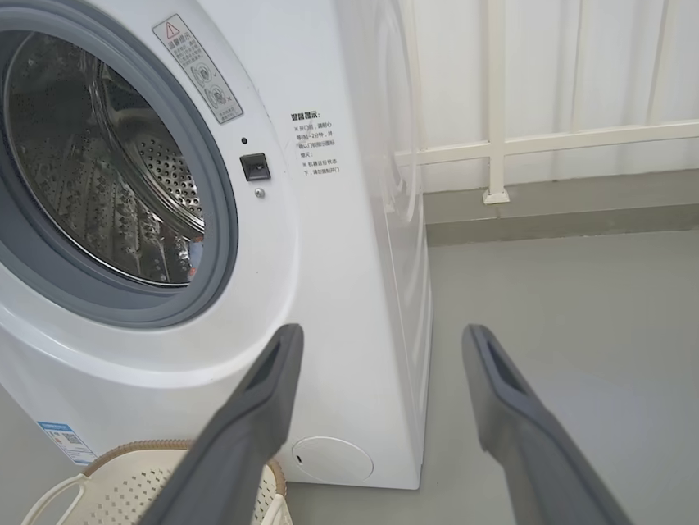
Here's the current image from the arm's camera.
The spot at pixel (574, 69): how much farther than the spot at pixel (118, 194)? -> approximately 25 centimetres
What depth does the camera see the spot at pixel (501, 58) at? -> approximately 94 centimetres
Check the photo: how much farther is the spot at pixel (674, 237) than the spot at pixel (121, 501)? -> approximately 41 centimetres
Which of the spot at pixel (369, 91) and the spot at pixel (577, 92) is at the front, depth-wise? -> the spot at pixel (369, 91)
